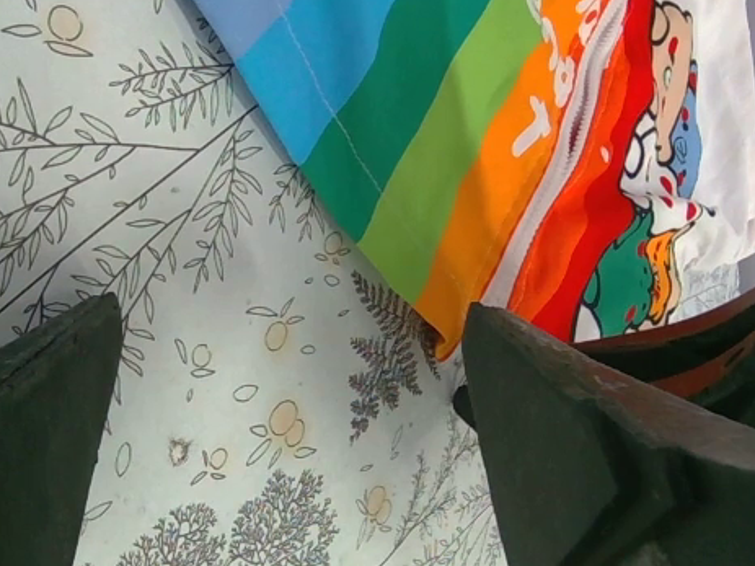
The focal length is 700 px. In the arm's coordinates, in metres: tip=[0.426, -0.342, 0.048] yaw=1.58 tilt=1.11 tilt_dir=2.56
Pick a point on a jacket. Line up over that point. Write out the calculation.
Jacket: pixel (424, 48)
Spot straight below the gripper: (193, 307)
Offset right in the image ≈ 0.089 m
Offset up in the image ≈ 0.077 m
Image right, in the arm's axes = (cos(yaw), sin(yaw)) = (cos(1.58), sin(1.58)) = (-0.009, 1.000)
Image up, in the arm's axes = (-sin(yaw), cos(yaw)) = (-1.000, -0.009)
Move = offset right × image right + offset up × image up = 0.089 × (-0.009, 1.000) + 0.077 × (-1.000, -0.009) = (-0.078, 0.088) m
Goal = tip + move = (0.426, -0.342) + (-0.078, 0.088) = (0.348, -0.254) m
Length of the move = √((-0.078)² + 0.088²) = 0.118 m
Lined up to begin with (within 0.02 m)? 0.118 ≥ 0.02, so no
